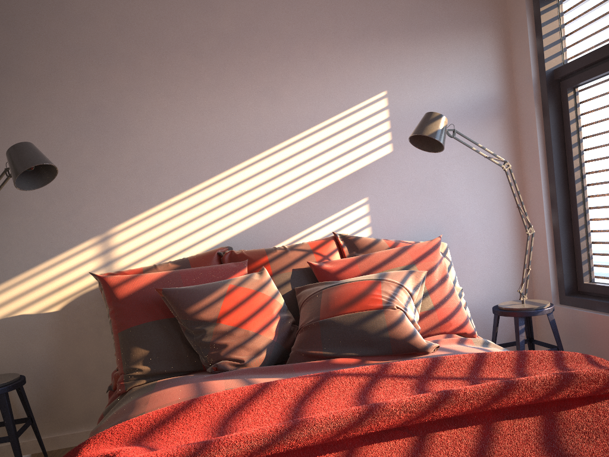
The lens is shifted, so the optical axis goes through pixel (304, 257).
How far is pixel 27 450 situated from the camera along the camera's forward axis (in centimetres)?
295

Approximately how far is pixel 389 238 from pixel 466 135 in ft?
2.75

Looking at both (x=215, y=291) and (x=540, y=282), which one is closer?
(x=215, y=291)

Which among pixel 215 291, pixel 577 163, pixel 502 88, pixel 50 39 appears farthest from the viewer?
pixel 502 88

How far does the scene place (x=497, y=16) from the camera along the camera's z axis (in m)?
3.40

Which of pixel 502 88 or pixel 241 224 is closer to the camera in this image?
pixel 241 224

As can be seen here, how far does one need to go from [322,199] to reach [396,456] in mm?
2167

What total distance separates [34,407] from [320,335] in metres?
1.83

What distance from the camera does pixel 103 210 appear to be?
299 cm

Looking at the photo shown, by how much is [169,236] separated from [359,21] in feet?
5.71

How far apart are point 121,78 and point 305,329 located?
1.83 meters

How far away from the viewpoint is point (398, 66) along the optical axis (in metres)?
3.29

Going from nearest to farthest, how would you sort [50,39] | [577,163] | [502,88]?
[50,39], [577,163], [502,88]

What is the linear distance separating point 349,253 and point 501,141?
52.8 inches

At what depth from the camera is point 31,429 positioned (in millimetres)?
2965

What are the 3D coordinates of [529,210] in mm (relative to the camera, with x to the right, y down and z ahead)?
(1471, -304, 3442)

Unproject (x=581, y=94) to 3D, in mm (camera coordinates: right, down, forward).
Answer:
(1630, -957, 3100)

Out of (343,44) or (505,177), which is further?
(505,177)

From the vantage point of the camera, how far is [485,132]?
134 inches

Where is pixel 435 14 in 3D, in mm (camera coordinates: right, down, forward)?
(822, -1529, 3317)

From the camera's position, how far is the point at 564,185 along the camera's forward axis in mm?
3250

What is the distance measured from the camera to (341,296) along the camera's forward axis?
2.33m

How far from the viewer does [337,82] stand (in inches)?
127
